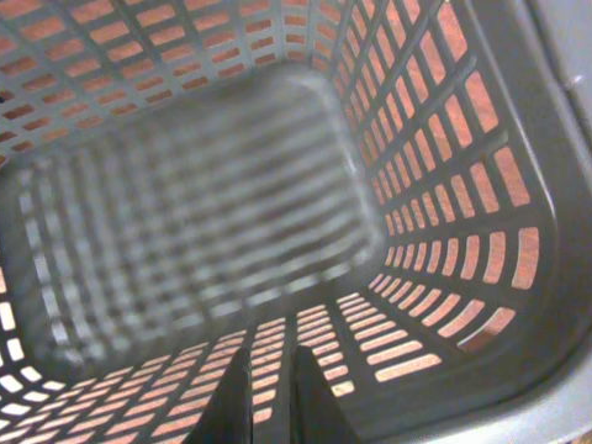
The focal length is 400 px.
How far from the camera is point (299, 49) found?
1.210 feet

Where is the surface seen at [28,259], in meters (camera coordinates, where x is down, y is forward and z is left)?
(0.038, 0.386, 0.268)

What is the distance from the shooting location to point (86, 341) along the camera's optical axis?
1.240 ft

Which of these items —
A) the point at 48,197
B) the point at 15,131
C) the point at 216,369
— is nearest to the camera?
the point at 216,369

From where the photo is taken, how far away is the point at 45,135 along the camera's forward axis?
372 millimetres

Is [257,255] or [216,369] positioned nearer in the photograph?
[216,369]

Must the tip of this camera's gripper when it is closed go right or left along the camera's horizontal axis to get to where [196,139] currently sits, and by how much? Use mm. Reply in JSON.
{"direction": "left", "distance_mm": 95}

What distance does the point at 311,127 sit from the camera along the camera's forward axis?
0.395m

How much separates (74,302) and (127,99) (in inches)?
8.06

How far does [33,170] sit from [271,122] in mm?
248

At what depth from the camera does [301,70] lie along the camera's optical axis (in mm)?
395

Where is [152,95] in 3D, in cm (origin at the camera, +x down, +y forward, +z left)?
(-12.1, 37.6, 13.8)

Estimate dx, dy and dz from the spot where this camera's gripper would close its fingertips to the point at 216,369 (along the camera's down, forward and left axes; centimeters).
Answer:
(7.4, 19.8, 5.4)

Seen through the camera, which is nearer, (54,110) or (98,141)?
(54,110)

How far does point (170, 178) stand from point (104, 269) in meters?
0.111

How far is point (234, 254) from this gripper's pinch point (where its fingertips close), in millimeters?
294

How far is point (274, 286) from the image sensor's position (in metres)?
0.379

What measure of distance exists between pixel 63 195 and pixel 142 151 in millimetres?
92

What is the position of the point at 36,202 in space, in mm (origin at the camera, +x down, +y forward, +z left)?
(-19, 392, 264)

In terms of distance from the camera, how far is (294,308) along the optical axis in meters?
0.374

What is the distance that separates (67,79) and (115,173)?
0.343ft

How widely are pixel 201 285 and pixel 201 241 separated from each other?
43 mm

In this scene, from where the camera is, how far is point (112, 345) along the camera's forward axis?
377 mm

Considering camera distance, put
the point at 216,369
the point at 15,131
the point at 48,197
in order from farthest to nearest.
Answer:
1. the point at 48,197
2. the point at 15,131
3. the point at 216,369

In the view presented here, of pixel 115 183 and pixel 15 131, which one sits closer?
pixel 15 131

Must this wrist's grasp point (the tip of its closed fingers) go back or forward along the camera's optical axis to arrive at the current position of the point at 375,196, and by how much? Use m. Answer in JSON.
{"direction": "forward", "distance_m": 0.277}

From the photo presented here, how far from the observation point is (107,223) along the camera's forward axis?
39.1 centimetres
